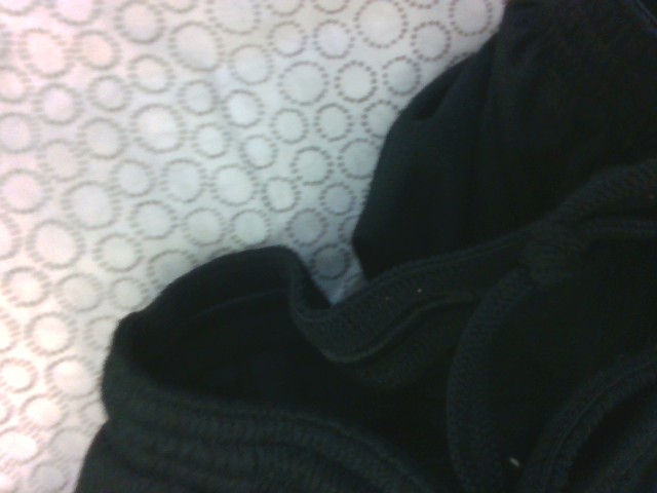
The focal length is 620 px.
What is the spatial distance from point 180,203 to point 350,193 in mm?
65

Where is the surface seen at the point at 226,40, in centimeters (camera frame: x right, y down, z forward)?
(-3.6, -7.3, 22.0)

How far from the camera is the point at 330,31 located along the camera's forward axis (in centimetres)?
21.9

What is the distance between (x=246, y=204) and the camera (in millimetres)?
237

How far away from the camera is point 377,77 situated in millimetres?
223

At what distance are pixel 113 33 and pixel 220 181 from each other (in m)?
0.06

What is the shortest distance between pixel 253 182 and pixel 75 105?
68 mm

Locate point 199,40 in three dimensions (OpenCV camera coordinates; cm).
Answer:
(-4.5, -7.3, 22.0)

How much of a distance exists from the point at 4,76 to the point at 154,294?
94 millimetres

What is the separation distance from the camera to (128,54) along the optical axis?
0.22 metres

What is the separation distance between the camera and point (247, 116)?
0.23 meters

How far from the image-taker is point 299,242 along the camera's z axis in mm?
241

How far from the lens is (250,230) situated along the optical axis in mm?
240

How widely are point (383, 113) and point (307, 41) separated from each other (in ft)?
0.12

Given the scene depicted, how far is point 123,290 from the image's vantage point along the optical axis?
241 mm

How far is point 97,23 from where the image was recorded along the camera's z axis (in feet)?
0.71

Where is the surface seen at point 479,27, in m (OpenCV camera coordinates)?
(0.052, -0.076, 0.218)
